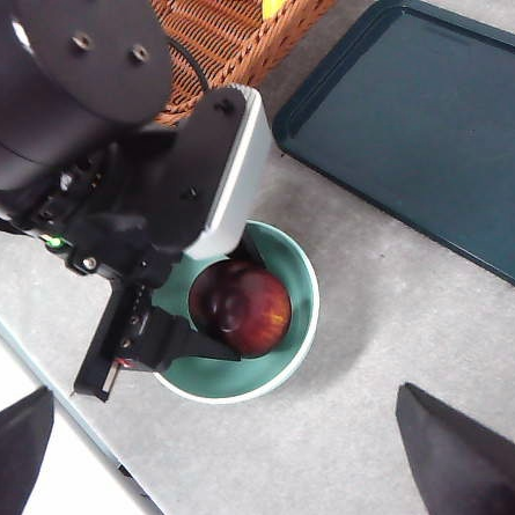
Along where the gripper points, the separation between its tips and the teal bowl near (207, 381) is 17.6cm.
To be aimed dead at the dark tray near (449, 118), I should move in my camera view up.
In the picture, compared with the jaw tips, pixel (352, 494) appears lower.
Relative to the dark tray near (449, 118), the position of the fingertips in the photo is lower.
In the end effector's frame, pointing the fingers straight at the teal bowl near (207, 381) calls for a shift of 1.2cm to the left and 10.7cm down.
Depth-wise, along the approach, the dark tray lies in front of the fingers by 29.0cm.
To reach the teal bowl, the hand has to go left.
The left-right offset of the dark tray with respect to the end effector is 16.1cm to the right.
